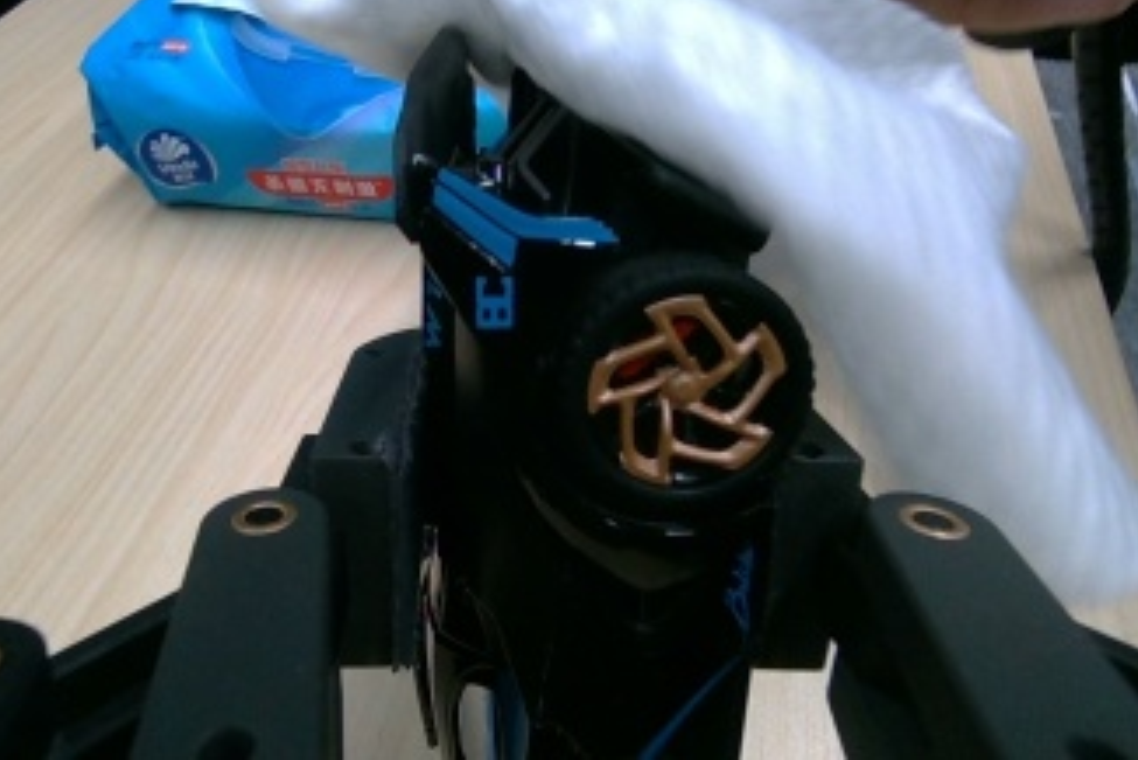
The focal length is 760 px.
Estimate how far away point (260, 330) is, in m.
0.285
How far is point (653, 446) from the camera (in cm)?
7.0
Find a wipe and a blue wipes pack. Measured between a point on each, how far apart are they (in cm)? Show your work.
Wipe: at (726, 50), depth ≈ 7.2 cm
Blue wipes pack: at (243, 120), depth ≈ 28.8 cm
Gap in the image plane ≈ 12.7 cm
Depth gap = 28.8 - 7.2 = 21.6 cm
Total distance = sqrt(gap in the image plane^2 + depth gap^2) = sqrt(12.7^2 + 21.6^2) = 25.1 cm
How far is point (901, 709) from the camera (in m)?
0.062
